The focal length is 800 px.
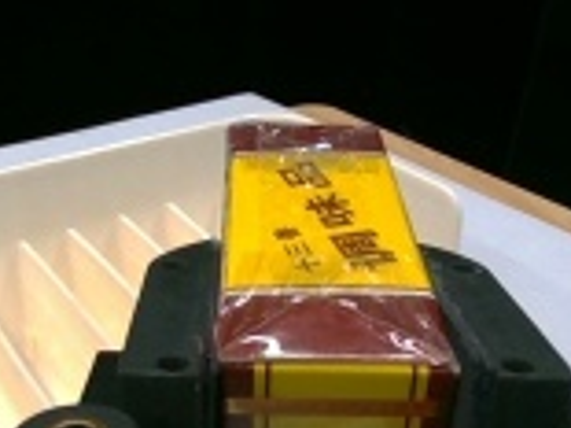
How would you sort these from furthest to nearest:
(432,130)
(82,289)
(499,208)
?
(432,130) → (499,208) → (82,289)

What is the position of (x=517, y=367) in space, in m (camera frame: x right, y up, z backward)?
(0.022, -0.015, -0.077)

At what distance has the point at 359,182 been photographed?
0.112 meters

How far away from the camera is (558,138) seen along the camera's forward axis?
5.178 feet

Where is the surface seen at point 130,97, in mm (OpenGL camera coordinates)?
(-258, 190, -1338)

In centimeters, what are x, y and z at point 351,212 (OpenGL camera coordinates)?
(0.8, 0.0, -10.2)

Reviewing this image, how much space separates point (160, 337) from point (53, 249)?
10.79 inches

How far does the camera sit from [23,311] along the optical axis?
0.340 meters

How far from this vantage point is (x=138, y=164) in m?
0.357

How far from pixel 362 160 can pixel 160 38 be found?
49.50 inches

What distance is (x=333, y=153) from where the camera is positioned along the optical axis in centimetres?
12.5

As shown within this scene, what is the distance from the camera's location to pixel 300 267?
0.296 feet

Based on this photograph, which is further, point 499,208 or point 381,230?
point 499,208

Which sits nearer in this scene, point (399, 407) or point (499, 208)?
point (399, 407)

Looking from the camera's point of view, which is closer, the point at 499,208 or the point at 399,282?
the point at 399,282

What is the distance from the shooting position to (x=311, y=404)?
0.078 meters

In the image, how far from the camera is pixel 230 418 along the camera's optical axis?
7.8 cm

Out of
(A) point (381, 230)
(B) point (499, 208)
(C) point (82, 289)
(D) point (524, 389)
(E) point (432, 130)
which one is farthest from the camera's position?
(E) point (432, 130)

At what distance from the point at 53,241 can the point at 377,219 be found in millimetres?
266

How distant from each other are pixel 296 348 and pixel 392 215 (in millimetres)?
30

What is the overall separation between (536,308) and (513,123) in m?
1.158

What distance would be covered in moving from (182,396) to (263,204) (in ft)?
0.114

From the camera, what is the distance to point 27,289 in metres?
0.334
